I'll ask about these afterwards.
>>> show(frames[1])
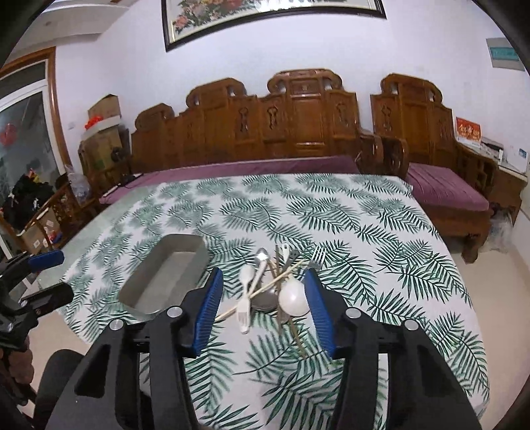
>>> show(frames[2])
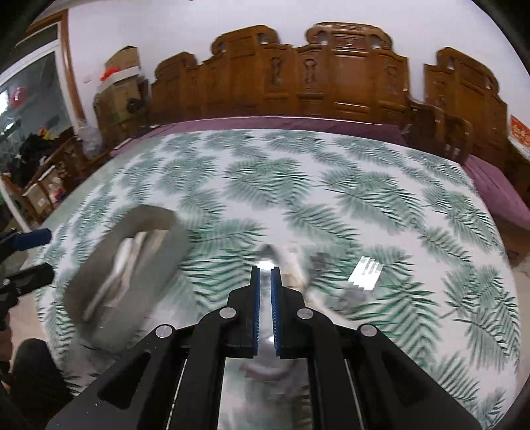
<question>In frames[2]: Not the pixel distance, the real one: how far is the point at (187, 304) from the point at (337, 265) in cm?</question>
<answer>18.5 cm</answer>
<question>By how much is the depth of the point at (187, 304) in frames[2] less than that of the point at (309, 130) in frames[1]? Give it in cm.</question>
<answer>105.5 cm</answer>
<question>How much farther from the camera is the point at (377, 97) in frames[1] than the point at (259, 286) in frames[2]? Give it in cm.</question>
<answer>94.0 cm</answer>
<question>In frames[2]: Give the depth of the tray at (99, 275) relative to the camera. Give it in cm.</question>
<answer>23.4 cm</answer>
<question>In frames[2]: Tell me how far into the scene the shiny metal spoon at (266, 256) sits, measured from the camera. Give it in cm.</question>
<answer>25.2 cm</answer>
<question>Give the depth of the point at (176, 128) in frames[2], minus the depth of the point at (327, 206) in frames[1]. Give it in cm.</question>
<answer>75.1 cm</answer>
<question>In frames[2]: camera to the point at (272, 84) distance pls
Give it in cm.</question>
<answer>107.6 cm</answer>
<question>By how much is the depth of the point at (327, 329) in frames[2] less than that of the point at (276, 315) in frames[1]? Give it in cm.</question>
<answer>23.6 cm</answer>
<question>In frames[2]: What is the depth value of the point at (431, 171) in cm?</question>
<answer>36.0 cm</answer>
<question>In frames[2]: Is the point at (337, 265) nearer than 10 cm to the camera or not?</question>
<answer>No</answer>
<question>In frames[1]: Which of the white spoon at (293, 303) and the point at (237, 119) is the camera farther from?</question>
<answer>The point at (237, 119)</answer>
